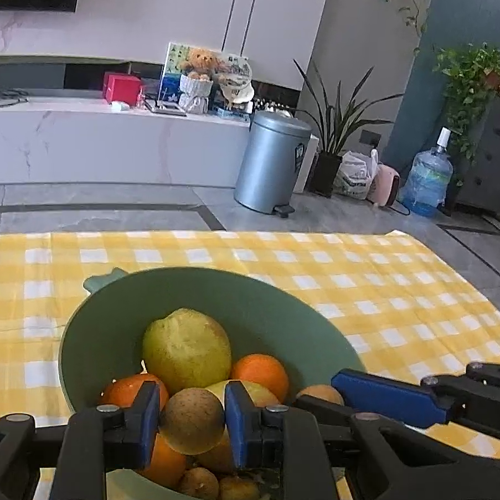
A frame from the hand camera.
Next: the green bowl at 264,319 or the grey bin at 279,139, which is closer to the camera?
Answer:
The green bowl.
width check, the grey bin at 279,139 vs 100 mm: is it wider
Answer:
yes
